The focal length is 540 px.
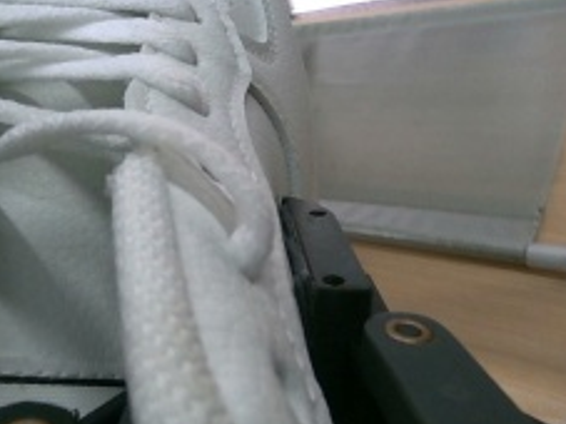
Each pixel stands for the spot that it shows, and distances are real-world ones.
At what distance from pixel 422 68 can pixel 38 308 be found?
38.2 cm

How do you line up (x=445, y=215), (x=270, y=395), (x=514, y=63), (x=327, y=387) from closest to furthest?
(x=270, y=395), (x=327, y=387), (x=445, y=215), (x=514, y=63)

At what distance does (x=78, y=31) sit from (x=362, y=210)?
24.8 centimetres

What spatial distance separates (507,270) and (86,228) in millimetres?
228

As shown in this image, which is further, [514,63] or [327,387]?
[514,63]

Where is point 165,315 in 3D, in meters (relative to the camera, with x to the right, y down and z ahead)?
(-0.013, 0.012, 0.059)

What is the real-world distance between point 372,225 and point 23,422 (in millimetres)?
270

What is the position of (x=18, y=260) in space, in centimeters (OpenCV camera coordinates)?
(-4.6, 0.9, 9.0)

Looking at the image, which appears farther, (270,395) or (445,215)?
(445,215)

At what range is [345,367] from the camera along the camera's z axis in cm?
8.1

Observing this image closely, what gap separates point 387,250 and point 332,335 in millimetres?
227

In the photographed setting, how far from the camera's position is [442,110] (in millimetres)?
376

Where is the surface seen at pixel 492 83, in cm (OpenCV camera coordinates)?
(13.8, -8.6, 37.9)

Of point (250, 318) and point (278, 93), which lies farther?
point (278, 93)

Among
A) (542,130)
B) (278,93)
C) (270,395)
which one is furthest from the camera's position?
(542,130)

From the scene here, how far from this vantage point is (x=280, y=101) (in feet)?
0.439

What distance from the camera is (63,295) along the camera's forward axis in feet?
0.296

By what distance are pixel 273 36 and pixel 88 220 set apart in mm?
76

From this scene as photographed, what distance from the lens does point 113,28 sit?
0.096 meters

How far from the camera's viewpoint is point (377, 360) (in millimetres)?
70

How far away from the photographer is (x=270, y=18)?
145mm

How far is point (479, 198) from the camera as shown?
1.004 feet

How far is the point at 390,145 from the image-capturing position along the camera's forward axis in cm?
36.6
